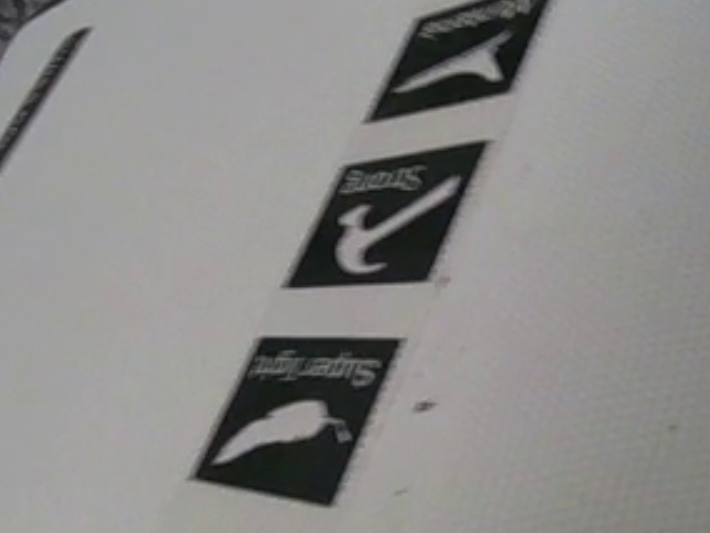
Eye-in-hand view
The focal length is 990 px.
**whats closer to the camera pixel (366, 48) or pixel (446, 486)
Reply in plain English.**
Closer: pixel (446, 486)

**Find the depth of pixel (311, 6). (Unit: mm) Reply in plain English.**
Somewhere near 179 mm.

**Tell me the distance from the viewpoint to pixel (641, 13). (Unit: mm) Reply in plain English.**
Its depth is about 119 mm.

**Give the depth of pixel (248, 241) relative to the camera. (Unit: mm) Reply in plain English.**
It's roughly 145 mm from the lens.

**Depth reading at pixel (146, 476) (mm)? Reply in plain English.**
That's 128 mm.

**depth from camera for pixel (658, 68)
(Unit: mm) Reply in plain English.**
It's about 113 mm away.

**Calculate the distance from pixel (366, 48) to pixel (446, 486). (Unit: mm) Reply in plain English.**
Around 82 mm.

